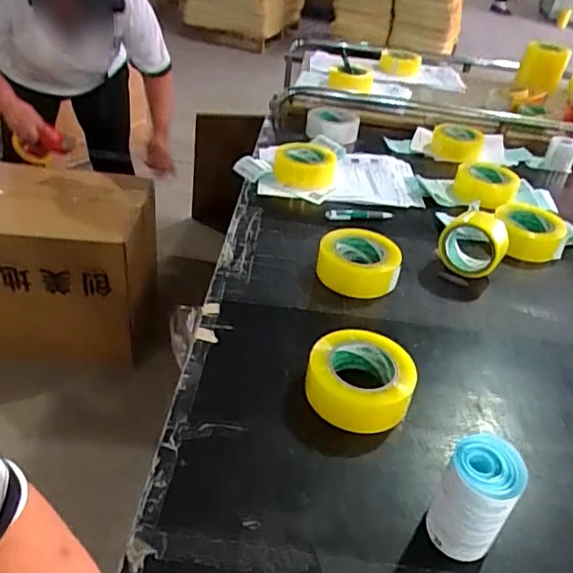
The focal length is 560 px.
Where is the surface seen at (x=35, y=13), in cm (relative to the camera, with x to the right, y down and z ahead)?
(-76.6, -83.5, 171.5)

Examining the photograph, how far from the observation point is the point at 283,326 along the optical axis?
30.96 inches

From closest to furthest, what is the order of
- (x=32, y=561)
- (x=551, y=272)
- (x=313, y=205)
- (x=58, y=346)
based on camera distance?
(x=32, y=561) → (x=551, y=272) → (x=313, y=205) → (x=58, y=346)

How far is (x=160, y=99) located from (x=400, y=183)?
0.920m

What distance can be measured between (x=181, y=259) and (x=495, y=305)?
1622mm

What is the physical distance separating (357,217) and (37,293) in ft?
3.504

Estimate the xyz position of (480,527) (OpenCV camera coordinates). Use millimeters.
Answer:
(170, 210, 489)

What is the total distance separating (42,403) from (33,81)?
1.068m

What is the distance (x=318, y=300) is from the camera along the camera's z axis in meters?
0.818

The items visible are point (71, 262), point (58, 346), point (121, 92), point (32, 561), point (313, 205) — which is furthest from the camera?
point (121, 92)

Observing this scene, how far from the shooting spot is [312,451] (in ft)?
2.007

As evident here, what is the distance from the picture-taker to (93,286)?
1600 mm

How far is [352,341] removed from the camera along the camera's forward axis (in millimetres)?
687

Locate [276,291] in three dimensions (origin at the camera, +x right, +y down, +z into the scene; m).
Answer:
(-0.014, 0.007, 0.832)

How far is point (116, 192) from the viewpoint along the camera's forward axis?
5.799 feet

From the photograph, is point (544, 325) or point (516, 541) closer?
point (516, 541)

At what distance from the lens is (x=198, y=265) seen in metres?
2.247

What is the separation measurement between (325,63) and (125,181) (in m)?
0.718

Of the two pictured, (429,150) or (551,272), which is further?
(429,150)

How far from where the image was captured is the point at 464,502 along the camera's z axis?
0.484 m

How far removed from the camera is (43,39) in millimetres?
1759

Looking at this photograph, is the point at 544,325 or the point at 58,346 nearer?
the point at 544,325

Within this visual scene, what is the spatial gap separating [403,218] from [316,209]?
0.532 ft
